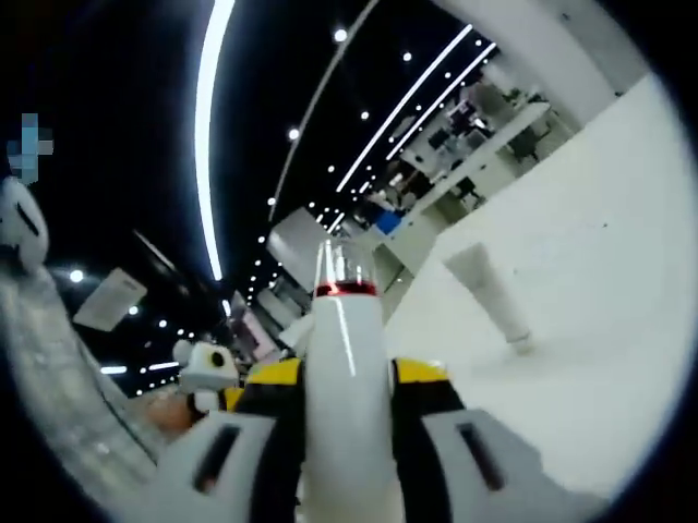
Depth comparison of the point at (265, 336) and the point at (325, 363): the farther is the point at (265, 336).
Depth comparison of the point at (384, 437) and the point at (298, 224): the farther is the point at (298, 224).
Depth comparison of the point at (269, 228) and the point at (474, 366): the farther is the point at (269, 228).
